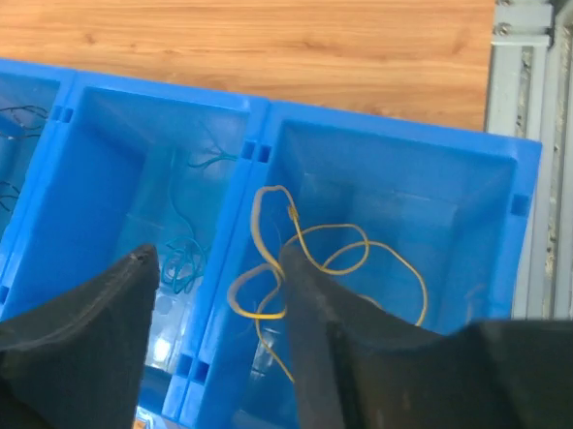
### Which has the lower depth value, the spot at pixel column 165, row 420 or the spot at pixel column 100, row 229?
Closer: the spot at pixel column 165, row 420

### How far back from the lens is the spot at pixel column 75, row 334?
Roughly 70 mm.

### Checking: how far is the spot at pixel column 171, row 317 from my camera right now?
357 mm, roughly.

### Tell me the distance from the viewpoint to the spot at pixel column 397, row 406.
Approximately 51 mm.

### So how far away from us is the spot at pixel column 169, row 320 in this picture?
Approximately 357 mm.

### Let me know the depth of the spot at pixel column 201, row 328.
The camera is 242 mm from the spot at pixel column 201, row 328.

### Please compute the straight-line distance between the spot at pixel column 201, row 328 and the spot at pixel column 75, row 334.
Roughly 178 mm in a straight line.

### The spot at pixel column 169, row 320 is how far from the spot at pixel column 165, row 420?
Best guess: 115 mm.

